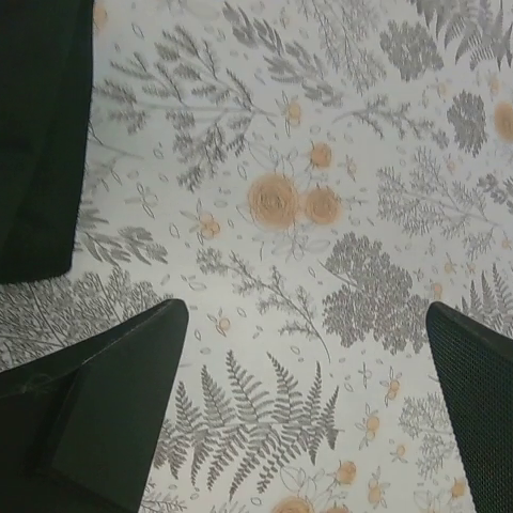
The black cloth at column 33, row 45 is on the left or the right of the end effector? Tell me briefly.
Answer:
left
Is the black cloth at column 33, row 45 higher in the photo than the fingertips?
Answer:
Yes.
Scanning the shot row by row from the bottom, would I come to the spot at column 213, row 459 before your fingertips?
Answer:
Yes.
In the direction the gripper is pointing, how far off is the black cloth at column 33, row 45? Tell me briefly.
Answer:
About 136 millimetres.
